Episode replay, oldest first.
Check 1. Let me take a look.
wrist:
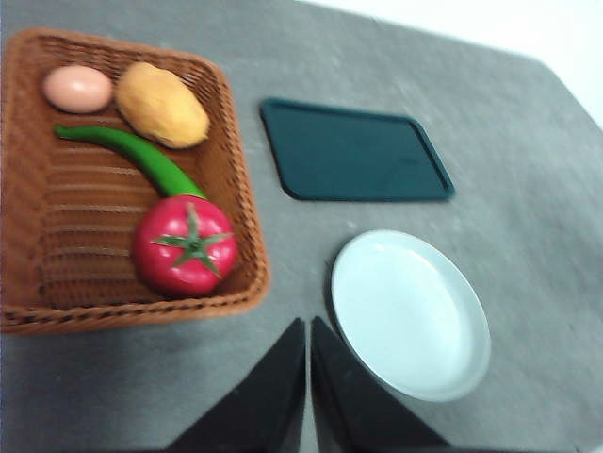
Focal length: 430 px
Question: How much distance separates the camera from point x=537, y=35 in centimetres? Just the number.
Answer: 100.0

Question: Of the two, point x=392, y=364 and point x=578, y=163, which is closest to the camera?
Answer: point x=392, y=364

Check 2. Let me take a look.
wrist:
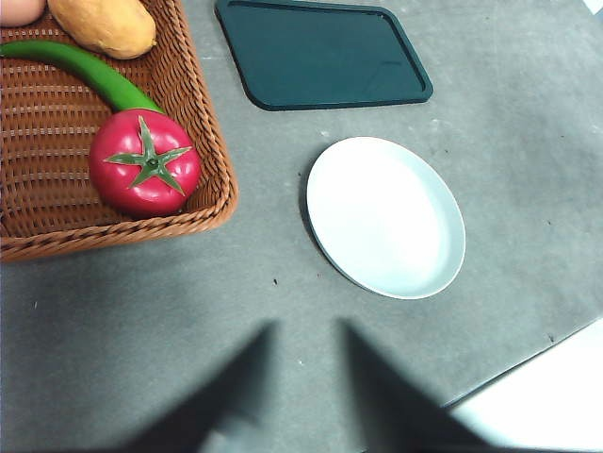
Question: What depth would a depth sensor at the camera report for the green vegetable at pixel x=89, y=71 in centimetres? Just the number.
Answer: 35.9

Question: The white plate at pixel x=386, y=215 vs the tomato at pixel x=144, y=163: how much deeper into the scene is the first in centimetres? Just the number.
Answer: 16.1

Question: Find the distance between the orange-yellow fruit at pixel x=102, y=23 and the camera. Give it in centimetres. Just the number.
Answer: 36.1

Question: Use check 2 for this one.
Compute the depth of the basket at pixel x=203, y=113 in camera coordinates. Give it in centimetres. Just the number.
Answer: 35.3

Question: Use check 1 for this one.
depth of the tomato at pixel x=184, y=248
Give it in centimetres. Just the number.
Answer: 31.3

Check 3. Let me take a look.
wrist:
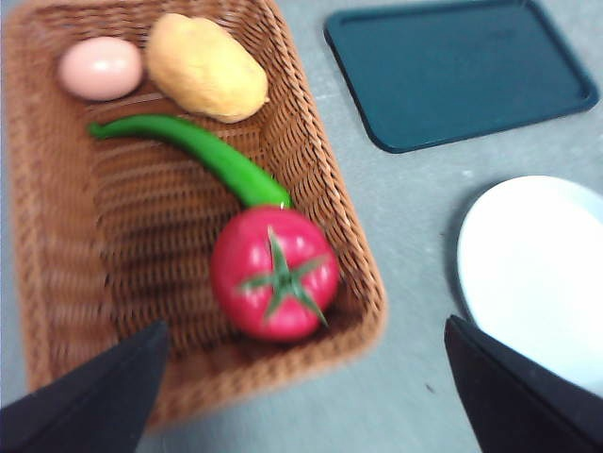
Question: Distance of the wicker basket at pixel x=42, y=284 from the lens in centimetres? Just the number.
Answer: 23.2

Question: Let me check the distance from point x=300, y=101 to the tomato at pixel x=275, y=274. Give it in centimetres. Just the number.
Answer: 13.5

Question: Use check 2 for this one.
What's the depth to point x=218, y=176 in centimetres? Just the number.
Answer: 33.7

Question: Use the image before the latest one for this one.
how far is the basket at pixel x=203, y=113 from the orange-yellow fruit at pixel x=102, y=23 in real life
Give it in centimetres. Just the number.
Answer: 11.6

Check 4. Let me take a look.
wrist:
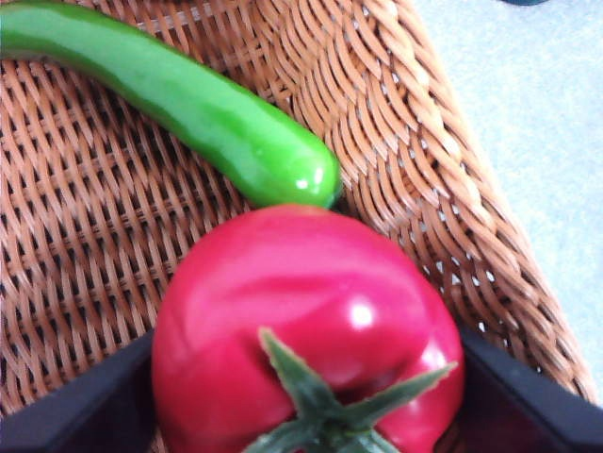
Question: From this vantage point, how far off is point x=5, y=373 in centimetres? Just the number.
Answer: 15.2

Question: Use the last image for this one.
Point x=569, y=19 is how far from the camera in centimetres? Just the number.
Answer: 18.9

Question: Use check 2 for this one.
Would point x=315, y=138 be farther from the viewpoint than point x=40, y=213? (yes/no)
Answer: Yes.

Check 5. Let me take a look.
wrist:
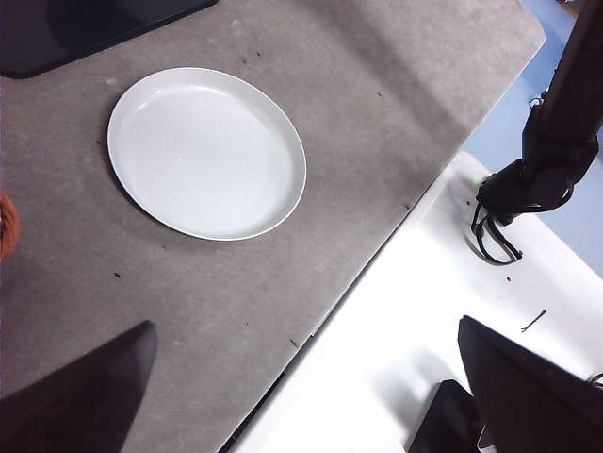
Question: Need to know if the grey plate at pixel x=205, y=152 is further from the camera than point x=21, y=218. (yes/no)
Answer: Yes.

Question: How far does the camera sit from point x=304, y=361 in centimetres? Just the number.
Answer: 38.7

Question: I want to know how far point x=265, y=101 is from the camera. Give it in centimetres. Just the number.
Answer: 45.6

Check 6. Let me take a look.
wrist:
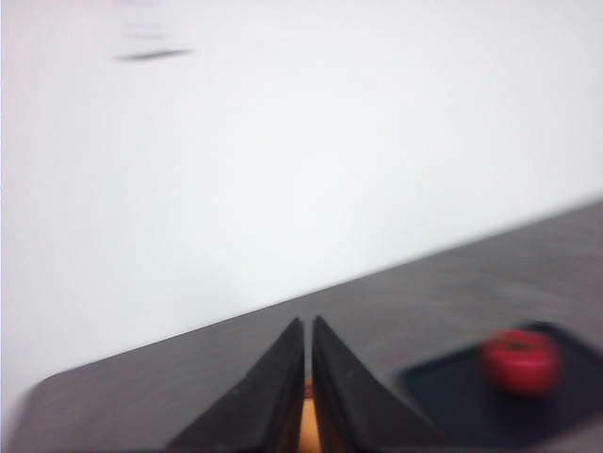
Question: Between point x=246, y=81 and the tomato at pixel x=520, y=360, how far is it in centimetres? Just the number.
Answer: 55.2

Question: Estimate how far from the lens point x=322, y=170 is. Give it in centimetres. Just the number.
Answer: 77.2

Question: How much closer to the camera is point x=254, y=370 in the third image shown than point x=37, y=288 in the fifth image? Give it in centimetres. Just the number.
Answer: 8.3

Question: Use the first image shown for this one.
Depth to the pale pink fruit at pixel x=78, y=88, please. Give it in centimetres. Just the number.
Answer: 39.6

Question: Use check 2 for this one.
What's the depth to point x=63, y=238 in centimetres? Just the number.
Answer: 27.2

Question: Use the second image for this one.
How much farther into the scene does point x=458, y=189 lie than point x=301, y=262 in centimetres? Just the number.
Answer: 12.8

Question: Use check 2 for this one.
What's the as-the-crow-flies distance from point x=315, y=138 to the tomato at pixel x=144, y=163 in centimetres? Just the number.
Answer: 21.9

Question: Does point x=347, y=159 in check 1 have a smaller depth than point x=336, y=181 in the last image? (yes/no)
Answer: Yes.

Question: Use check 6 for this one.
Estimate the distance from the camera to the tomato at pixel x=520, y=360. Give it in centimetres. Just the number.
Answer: 50.2

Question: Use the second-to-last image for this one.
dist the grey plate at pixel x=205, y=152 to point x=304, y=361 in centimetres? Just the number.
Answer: 21.9

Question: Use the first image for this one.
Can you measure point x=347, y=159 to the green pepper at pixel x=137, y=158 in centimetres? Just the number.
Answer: 26.9

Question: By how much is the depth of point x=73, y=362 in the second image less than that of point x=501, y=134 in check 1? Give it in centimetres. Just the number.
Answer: 48.3

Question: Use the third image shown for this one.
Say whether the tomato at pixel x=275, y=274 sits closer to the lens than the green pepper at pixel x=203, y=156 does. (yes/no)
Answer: Yes.

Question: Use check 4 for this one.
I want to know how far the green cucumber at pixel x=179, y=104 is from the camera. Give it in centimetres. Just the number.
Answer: 13.6

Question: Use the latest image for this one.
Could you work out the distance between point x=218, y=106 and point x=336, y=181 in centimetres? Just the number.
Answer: 24.8

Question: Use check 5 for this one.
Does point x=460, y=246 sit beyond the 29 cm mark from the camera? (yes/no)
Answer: Yes.

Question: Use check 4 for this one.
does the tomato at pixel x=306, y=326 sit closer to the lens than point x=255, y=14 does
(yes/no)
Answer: Yes.

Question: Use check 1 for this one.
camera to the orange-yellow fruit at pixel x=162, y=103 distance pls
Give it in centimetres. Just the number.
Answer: 39.8

